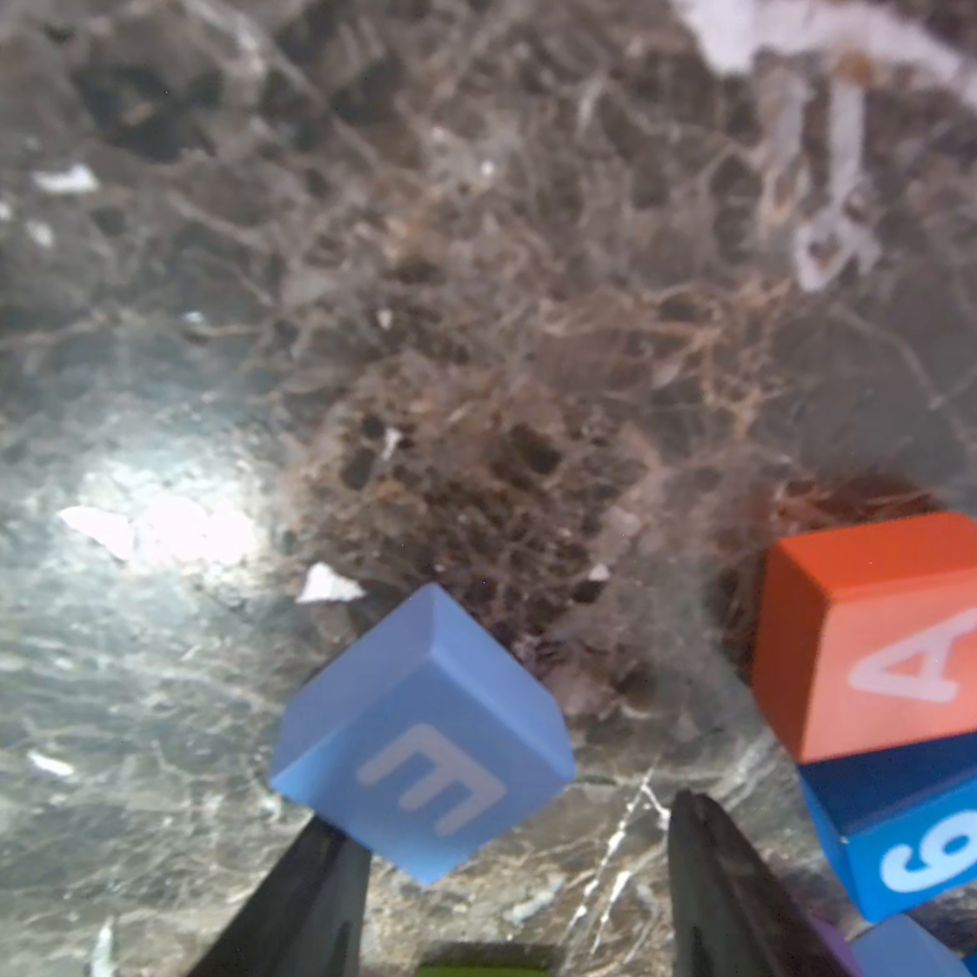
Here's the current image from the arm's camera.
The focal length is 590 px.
For a viewer looking at a mirror reflection of this photo, which item sits on the left-hand side, the block located at column 421, row 747 or the cube located at column 914, row 809?
[1] the cube [2] the block
Answer:
1
If the left and right halves of the photo were swapped, would the cube located at column 914, row 809 end up in the left half?
[1] no [2] yes
Answer:
2
